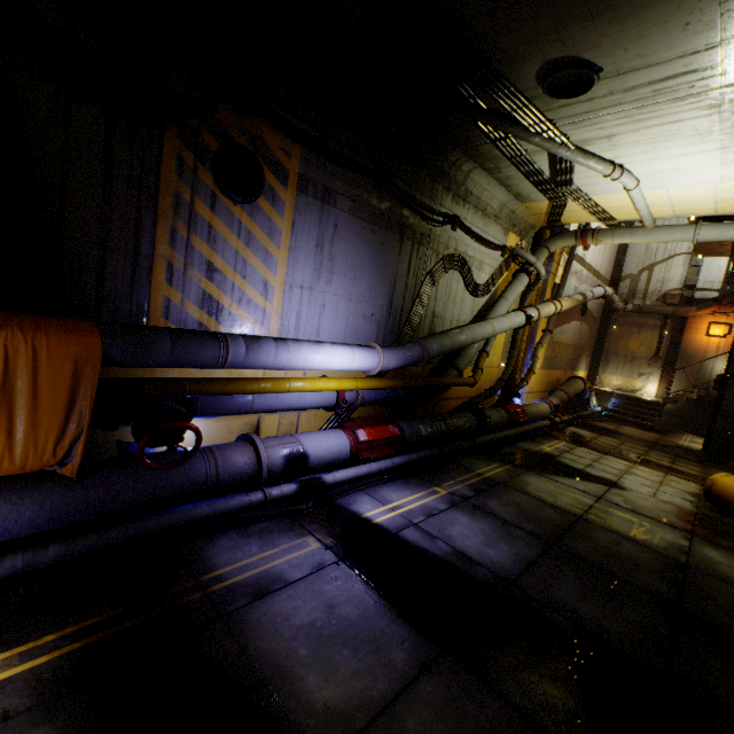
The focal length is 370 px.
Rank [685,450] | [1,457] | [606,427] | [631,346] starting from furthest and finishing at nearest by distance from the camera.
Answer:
[631,346] → [606,427] → [685,450] → [1,457]

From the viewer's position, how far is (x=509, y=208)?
449 inches

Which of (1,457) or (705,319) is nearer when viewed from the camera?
(1,457)

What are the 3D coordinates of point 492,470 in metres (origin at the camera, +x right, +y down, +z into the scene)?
(2.86, 2.36, 8.34)

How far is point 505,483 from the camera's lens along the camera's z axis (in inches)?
304

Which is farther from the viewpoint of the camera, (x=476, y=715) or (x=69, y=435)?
(x=69, y=435)

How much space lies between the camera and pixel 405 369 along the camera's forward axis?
9.52m

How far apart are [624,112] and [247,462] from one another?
8595 millimetres

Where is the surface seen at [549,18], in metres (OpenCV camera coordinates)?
(2.40, -4.57, 4.82)

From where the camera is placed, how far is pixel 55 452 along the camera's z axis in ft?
12.3

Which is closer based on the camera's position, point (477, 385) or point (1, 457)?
point (1, 457)

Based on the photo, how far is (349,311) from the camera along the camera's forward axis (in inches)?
305

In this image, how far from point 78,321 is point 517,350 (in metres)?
13.3

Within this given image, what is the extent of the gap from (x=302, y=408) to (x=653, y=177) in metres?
9.45

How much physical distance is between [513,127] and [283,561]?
828 cm

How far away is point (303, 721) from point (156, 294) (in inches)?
198

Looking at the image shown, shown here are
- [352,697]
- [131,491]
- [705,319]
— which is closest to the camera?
[352,697]

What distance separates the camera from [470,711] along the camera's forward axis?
2910mm

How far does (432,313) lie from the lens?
9.87 m

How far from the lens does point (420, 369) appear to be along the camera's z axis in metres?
9.98

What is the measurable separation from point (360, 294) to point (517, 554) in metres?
5.49

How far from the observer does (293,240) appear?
21.2 ft

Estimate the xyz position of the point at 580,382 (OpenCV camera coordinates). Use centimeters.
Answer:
(1011, 73, 1734)
